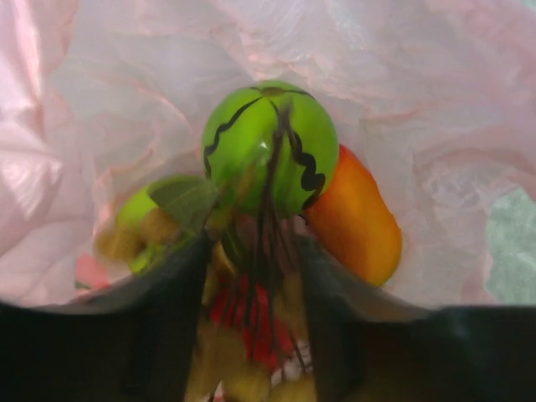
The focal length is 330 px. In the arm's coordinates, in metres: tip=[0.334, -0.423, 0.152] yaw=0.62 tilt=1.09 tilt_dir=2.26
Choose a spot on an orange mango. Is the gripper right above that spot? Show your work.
Orange mango: at (353, 222)
Where the gripper would land: (264, 247)
Offset right in the picture ≈ 0.053 m
Offset up in the picture ≈ 0.020 m
Picture right, in the arm's axes = (cos(yaw), sin(yaw)) = (cos(0.62), sin(0.62)) = (0.814, 0.581)
Picture up, in the arm's axes = (-sin(yaw), cos(yaw)) = (-0.581, 0.814)
Move = offset right · picture right + offset up · picture up = 0.053 · (0.814, 0.581) + 0.020 · (-0.581, 0.814) = (0.032, 0.047) m
Goal = tip + move = (0.334, -0.423) + (0.032, 0.047) = (0.366, -0.376) m
Length of the move = √(0.032² + 0.047²) = 0.057 m
Lined up (within 0.02 m)? 0.057 ≥ 0.02, so no
